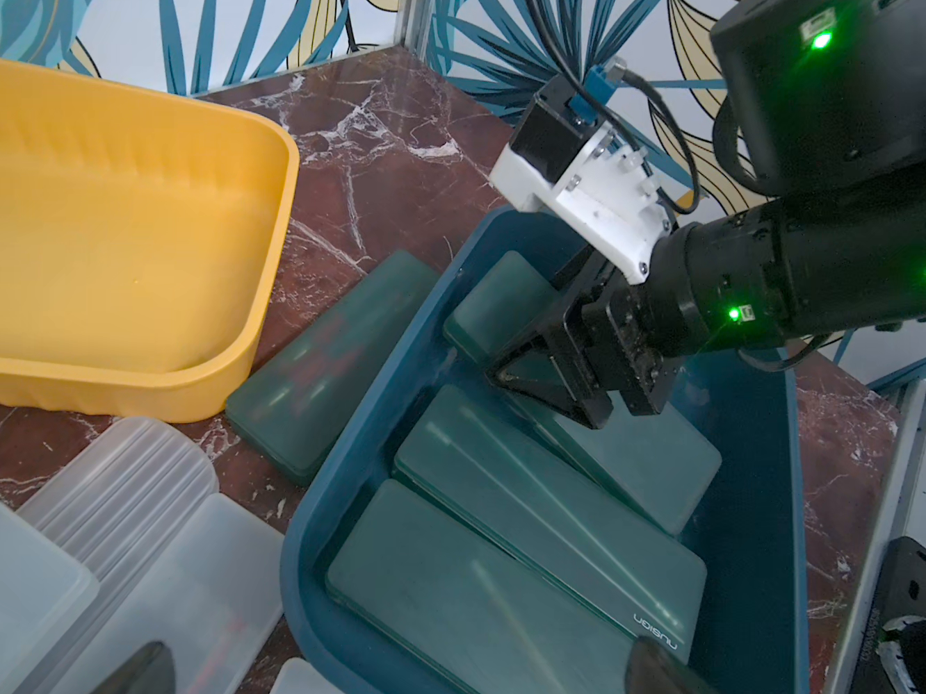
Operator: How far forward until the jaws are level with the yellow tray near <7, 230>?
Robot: 30 cm in the pointing direction.
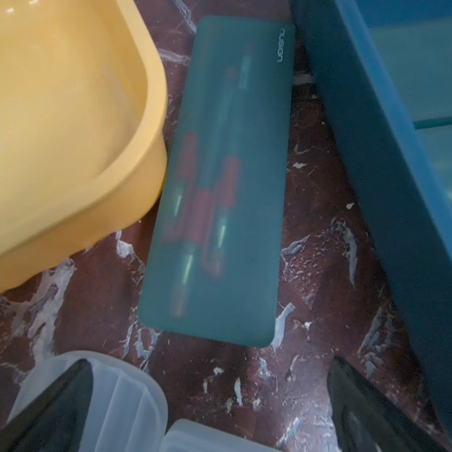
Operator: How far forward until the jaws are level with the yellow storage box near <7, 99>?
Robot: 15 cm in the pointing direction.
